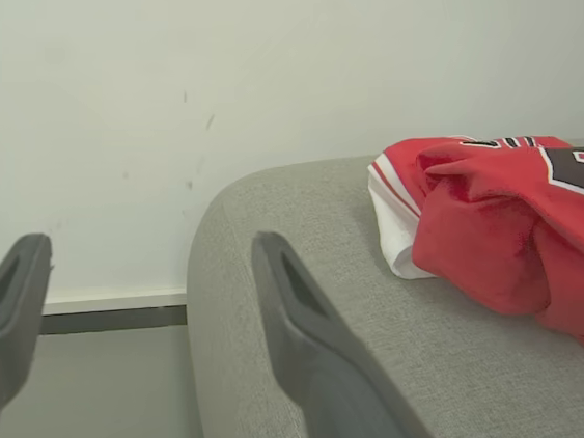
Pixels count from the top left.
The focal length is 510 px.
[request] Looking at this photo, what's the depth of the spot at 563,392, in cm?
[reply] I'd estimate 30.2 centimeters.
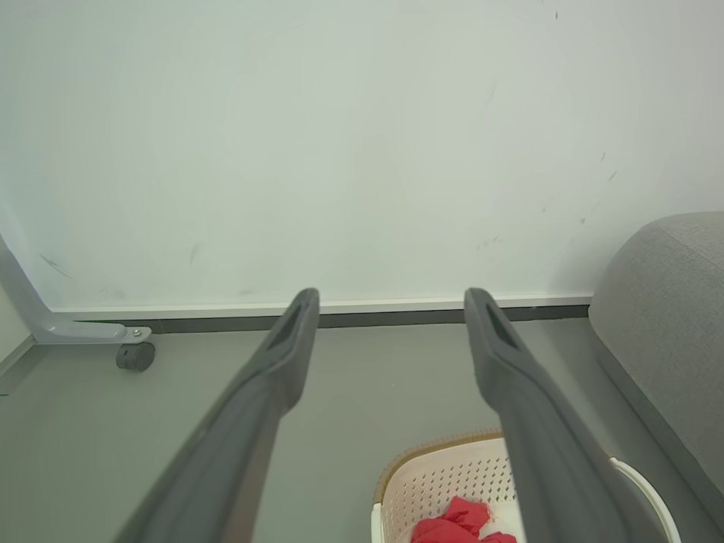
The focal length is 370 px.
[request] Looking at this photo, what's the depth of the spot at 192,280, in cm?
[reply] I'd estimate 76.0 centimeters.
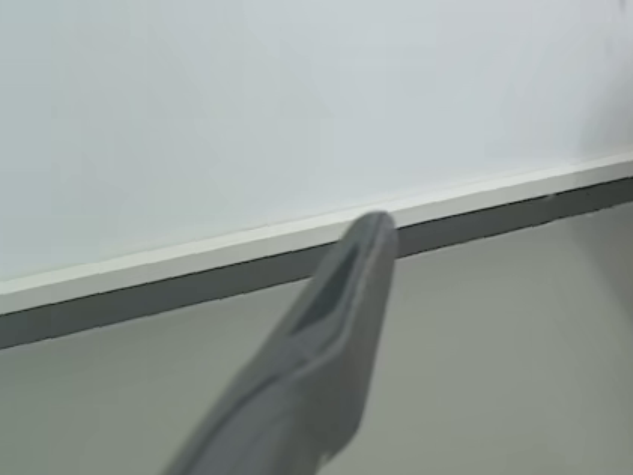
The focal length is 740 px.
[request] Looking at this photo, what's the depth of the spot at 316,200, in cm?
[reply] I'd estimate 70.7 centimeters.
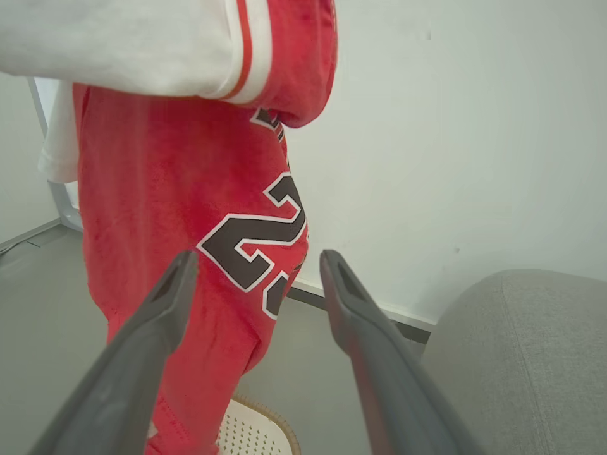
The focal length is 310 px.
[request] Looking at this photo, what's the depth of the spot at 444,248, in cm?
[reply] I'd estimate 62.3 centimeters.
